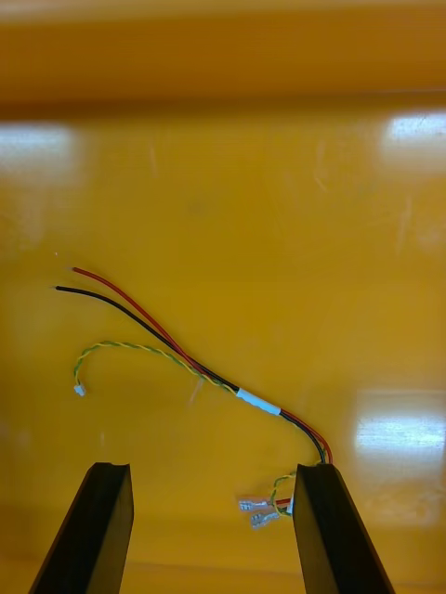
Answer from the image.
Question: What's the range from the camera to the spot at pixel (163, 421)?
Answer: 19.8 cm.

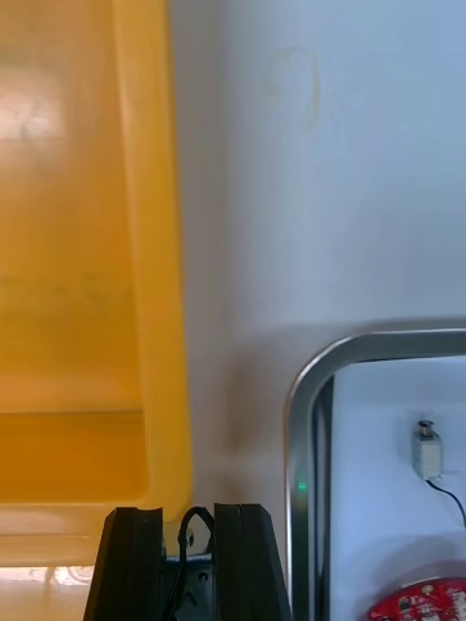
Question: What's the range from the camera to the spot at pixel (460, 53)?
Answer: 21.4 cm.

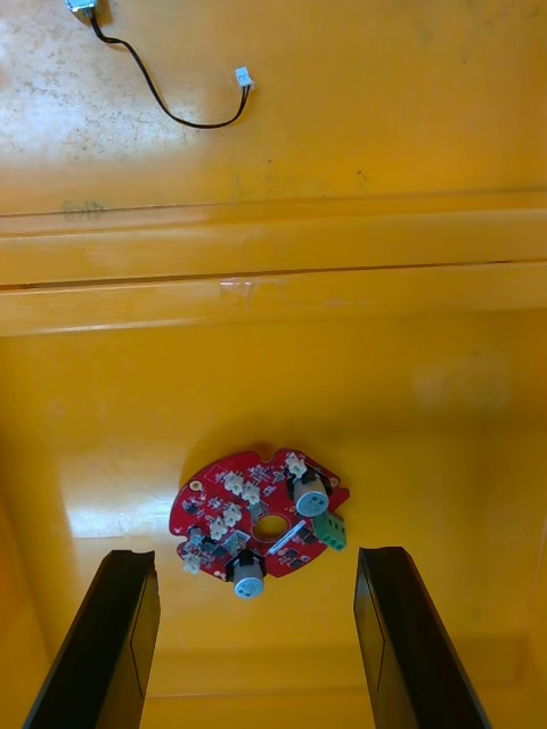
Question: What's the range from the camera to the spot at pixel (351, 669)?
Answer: 28.7 cm.

